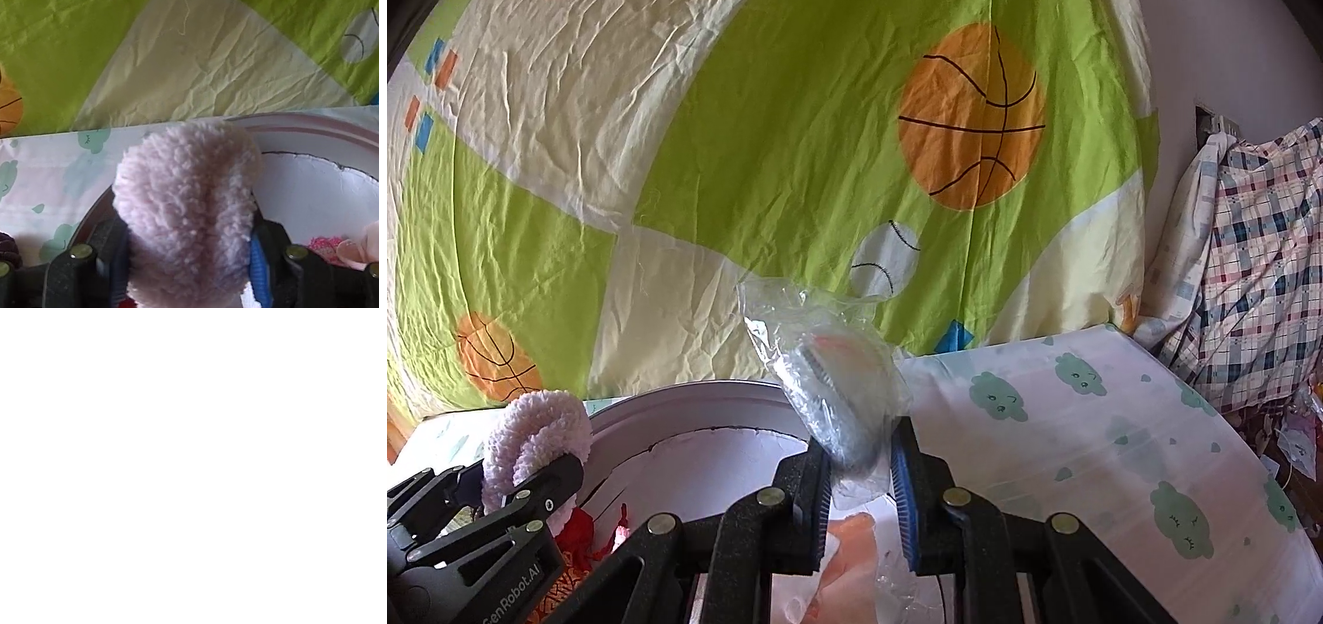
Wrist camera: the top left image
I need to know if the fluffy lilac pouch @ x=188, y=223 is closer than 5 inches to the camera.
Yes.

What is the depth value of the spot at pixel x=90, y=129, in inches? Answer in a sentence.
From where the picture was taken, the spot at pixel x=90, y=129 is about 12.7 inches away.

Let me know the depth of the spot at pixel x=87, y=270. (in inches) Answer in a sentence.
The camera sees the spot at pixel x=87, y=270 at a depth of 2.9 inches.

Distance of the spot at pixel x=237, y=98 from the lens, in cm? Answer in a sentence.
Looking through the camera, the spot at pixel x=237, y=98 is about 31.7 centimeters away.

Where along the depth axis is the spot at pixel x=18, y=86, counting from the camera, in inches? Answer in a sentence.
In this image, the depth of the spot at pixel x=18, y=86 is roughly 9.9 inches.

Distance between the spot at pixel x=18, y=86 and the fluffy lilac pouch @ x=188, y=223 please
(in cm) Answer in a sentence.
The distance from the spot at pixel x=18, y=86 to the fluffy lilac pouch @ x=188, y=223 is 25.9 centimeters.

